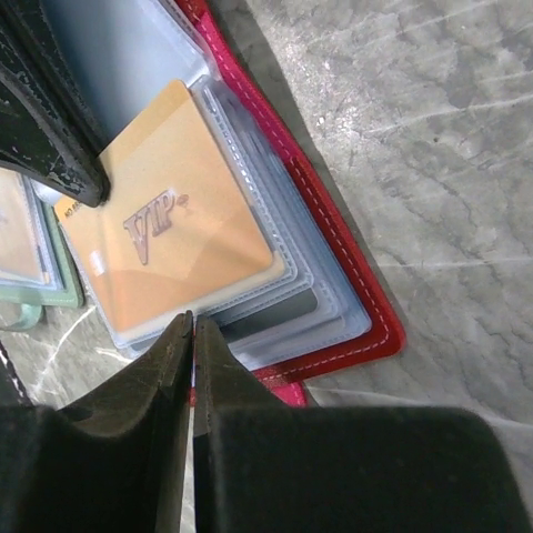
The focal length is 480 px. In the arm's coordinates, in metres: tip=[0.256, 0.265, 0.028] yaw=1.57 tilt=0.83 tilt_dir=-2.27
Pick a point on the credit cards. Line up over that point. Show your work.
Credit cards: pixel (177, 234)
Going straight down, the gripper lands at: (233, 303)
Error right in the image ~ -0.007 m
Error up in the image ~ 0.028 m
Image right, in the arm's axes = (cos(yaw), sin(yaw)) = (cos(1.57), sin(1.57)) = (0.001, 1.000)
Image up, in the arm's axes = (-sin(yaw), cos(yaw)) = (-1.000, 0.001)
Move = error right * image right + error up * image up = -0.007 * (0.001, 1.000) + 0.028 * (-1.000, 0.001) = (-0.028, -0.007) m
Target = tip + move = (0.256, 0.265) + (-0.028, -0.007) = (0.228, 0.258) m
Distance to move = sqrt((-0.028)**2 + (-0.007)**2) = 0.029 m
Lined up already (within 0.02 m)? 0.029 >= 0.02, so no
